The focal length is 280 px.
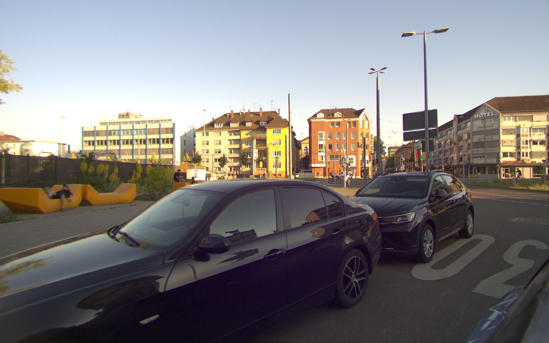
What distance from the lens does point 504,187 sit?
22.5m

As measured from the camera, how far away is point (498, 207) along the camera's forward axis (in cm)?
1182

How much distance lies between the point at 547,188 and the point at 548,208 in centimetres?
1147

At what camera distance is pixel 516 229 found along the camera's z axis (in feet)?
22.9

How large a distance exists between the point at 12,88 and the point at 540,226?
3397 cm

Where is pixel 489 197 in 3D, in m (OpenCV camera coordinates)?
(12.32, 1.61, 15.99)

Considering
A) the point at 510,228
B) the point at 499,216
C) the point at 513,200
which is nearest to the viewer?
the point at 510,228

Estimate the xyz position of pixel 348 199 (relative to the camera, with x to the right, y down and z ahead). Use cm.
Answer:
(109, 42, 400)

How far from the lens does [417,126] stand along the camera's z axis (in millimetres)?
15765

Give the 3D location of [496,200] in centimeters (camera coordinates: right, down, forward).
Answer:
(1144, 158, 1439)

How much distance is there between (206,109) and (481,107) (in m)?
76.8

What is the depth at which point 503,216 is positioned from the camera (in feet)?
29.8

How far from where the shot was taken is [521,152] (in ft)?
239

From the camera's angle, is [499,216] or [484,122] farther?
[484,122]

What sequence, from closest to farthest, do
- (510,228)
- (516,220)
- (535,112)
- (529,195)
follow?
1. (510,228)
2. (516,220)
3. (529,195)
4. (535,112)

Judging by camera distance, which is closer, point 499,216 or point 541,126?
point 499,216

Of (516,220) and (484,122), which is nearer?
(516,220)

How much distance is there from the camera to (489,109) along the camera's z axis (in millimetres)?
76038

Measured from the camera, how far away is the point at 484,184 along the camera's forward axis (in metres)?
27.6

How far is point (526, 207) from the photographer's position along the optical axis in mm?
11330

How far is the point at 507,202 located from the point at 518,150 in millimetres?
79305

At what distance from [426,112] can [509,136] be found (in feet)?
258

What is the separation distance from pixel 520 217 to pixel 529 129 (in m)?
86.8
